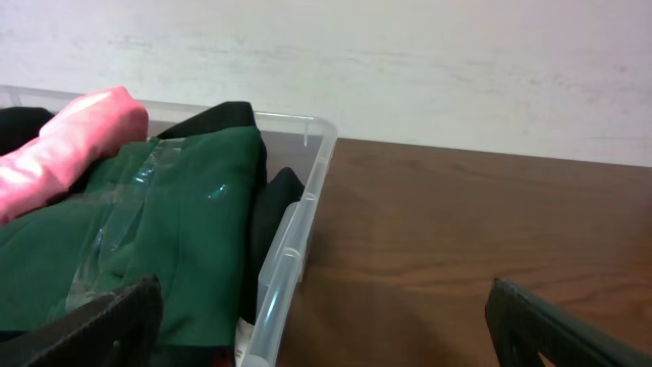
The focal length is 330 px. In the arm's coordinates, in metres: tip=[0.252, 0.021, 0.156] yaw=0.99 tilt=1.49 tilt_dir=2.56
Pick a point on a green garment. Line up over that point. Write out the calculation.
Green garment: at (155, 220)
Where the gripper would land: below the image
Gap right in the image ≈ -0.093 m
Gap up in the image ≈ 0.082 m
Image right, in the arm's axes = (cos(yaw), sin(yaw)) = (cos(0.99), sin(0.99)) = (0.549, 0.836)
Image up, in the arm's axes = (-sin(yaw), cos(yaw)) = (-0.836, 0.549)
Move = gap right × image right + gap up × image up = -0.093 × (0.549, 0.836) + 0.082 × (-0.836, 0.549) = (-0.120, -0.033) m
Goal = tip + move = (0.252, 0.021) + (-0.120, -0.033) = (0.132, -0.012) m
Length of the move = √((-0.120)² + (-0.033)²) = 0.124 m
Lined up to begin with (within 0.02 m)? 0.124 ≥ 0.02, so no
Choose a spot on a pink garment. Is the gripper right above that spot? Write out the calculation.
Pink garment: at (100, 121)
Where the gripper would land: below the image
Gap right in the image ≈ -0.167 m
Gap up in the image ≈ 0.168 m
Image right, in the arm's axes = (cos(yaw), sin(yaw)) = (cos(0.99), sin(0.99)) = (0.549, 0.836)
Image up, in the arm's axes = (-sin(yaw), cos(yaw)) = (-0.836, 0.549)
Move = gap right × image right + gap up × image up = -0.167 × (0.549, 0.836) + 0.168 × (-0.836, 0.549) = (-0.232, -0.047) m
Goal = tip + move = (0.252, 0.021) + (-0.232, -0.047) = (0.020, -0.026) m
Length of the move = √((-0.232)² + (-0.047)²) = 0.237 m
Lined up (within 0.02 m)? 0.237 ≥ 0.02, so no
